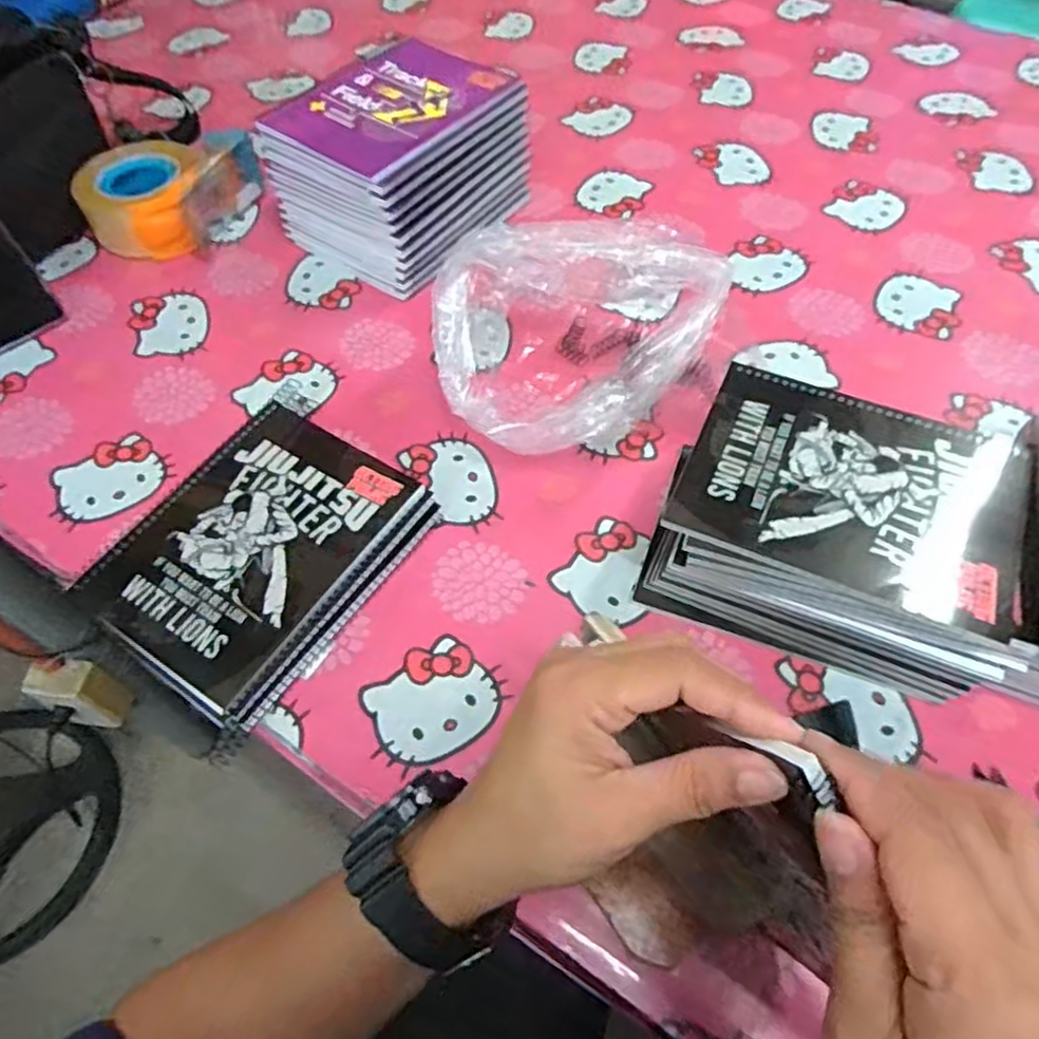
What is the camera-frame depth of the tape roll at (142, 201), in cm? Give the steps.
Edge pixels: (71, 182), (193, 182)
True size across the line of sight ≈ 12.0 cm
Apparent size = 193 - 71 = 122 px
Focal length ≈ 720 px
Distance = focal length · true size / apparent size = 720 · 12.0 / 122 = 70.8 cm
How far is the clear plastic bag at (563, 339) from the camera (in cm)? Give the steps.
Edge pixels: (431, 299), (727, 299)
True size across the line of sight ≈ 22.7 cm
Apparent size = 727 - 431 = 296 px
Distance = focal length · true size / apparent size = 720 · 22.7 / 296 = 55.2 cm
